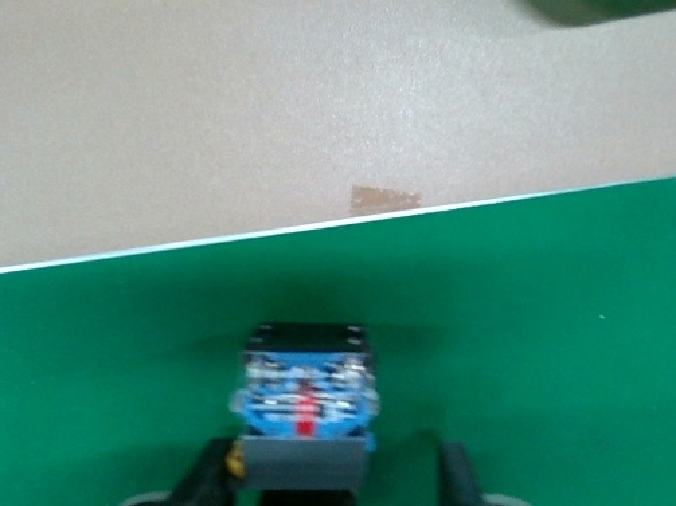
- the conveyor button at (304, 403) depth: 5in
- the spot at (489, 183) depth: 9in
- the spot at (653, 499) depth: 6in
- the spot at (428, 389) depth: 6in
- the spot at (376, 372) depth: 6in
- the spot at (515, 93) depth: 8in
